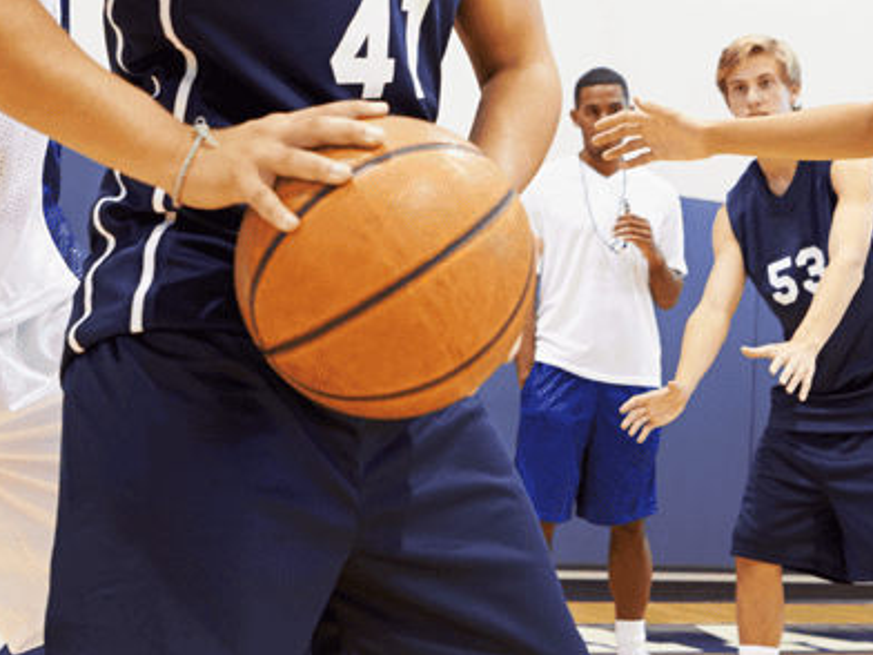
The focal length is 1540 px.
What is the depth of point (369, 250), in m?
1.30
